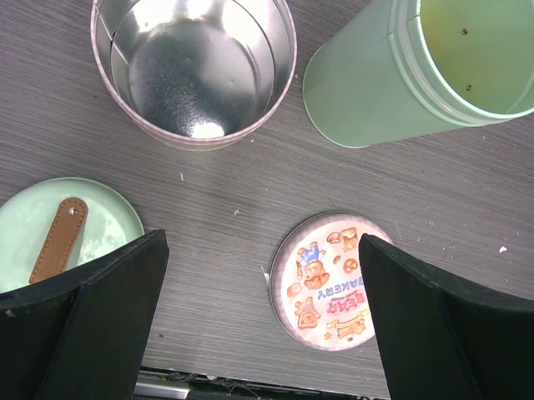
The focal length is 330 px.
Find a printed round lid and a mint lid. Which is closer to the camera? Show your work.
Printed round lid: pixel (329, 279), depth ~ 30.5 cm
Mint lid: pixel (84, 218), depth ~ 24.0 cm
Depths: 24.0 < 30.5
Closer: mint lid
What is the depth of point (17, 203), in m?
0.231
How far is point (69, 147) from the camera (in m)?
0.257
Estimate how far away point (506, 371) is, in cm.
6.2
